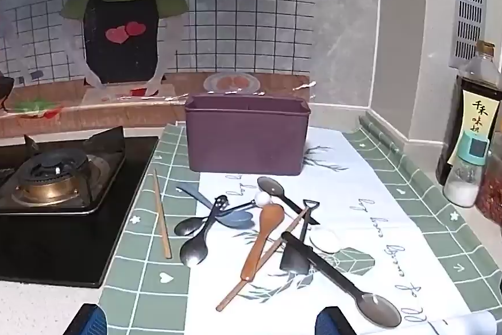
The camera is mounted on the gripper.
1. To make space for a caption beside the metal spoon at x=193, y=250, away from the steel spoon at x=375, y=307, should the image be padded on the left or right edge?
left
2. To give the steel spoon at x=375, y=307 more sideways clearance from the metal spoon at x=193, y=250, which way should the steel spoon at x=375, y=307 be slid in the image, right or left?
right
